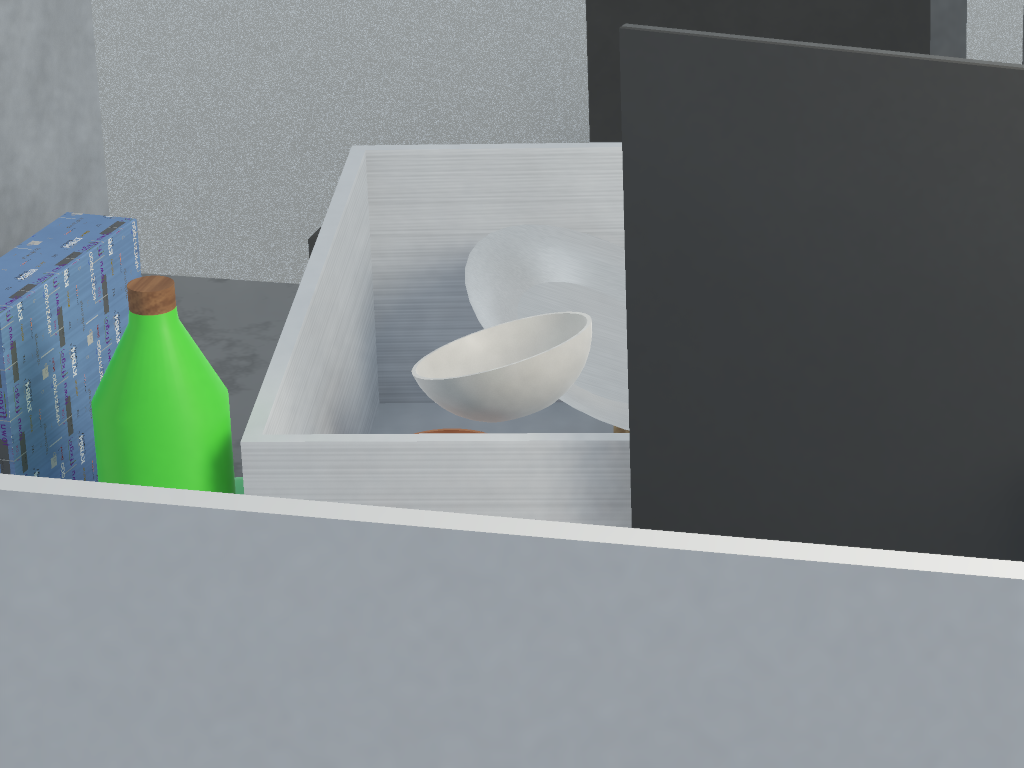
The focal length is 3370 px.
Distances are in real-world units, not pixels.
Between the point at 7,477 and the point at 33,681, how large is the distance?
0.115m

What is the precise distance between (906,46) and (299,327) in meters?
3.190

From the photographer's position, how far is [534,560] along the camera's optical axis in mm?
1727

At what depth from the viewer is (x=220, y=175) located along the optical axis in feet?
19.176

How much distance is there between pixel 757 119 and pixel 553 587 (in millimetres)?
363

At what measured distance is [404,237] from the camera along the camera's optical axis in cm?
269.7

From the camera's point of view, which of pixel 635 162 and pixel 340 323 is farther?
pixel 340 323

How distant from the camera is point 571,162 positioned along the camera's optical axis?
2.663 metres

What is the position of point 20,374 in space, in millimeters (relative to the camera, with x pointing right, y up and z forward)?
(-322, 6, 2210)

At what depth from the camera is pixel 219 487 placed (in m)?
2.167

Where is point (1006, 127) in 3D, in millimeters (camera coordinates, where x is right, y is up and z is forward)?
(276, 143, 1886)

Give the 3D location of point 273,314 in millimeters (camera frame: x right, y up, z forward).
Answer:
(-209, 61, 2960)

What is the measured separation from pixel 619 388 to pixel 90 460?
434mm

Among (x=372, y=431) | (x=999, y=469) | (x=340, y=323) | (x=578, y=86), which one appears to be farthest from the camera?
(x=578, y=86)

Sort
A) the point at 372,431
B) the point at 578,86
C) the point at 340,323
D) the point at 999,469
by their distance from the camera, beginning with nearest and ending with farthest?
the point at 999,469, the point at 340,323, the point at 372,431, the point at 578,86

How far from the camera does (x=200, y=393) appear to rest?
7.030 ft

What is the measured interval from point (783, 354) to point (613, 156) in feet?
2.233

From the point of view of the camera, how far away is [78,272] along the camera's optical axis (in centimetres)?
227.1

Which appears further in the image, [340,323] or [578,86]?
[578,86]

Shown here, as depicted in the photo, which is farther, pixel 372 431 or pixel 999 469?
pixel 372 431

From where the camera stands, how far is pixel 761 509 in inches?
80.63

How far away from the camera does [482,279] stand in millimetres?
2546

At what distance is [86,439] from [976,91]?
0.722 meters
